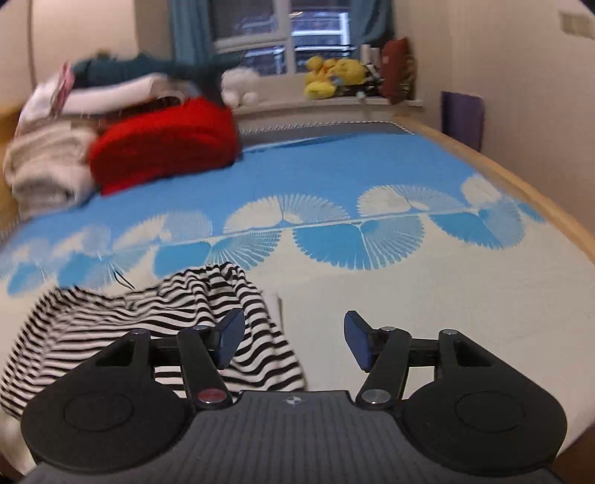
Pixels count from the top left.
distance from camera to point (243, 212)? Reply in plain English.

About 65.9 centimetres from the camera.

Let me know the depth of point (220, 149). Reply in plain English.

Looks like 90.7 centimetres.

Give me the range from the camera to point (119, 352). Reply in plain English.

The depth is 7.3 centimetres.

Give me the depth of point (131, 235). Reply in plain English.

Close to 62.8 centimetres.

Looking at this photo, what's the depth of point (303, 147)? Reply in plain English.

104.6 centimetres or so.

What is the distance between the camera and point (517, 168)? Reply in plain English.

I'd say 90.8 centimetres.

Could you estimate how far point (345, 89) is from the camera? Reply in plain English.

It's about 133.8 centimetres away.

